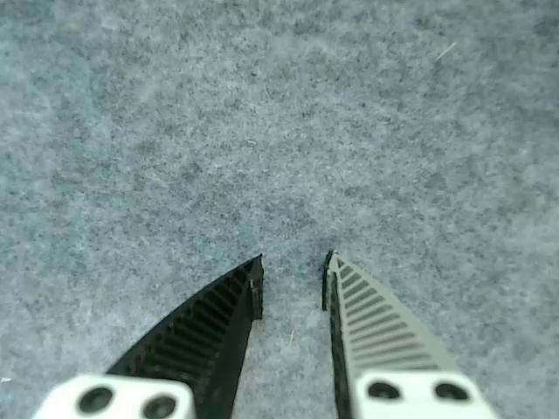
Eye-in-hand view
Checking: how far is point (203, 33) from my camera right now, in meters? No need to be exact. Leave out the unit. 0.12
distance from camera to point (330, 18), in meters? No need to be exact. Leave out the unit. 0.12
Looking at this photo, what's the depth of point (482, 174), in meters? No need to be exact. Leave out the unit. 0.12
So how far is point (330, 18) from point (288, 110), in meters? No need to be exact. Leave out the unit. 0.03
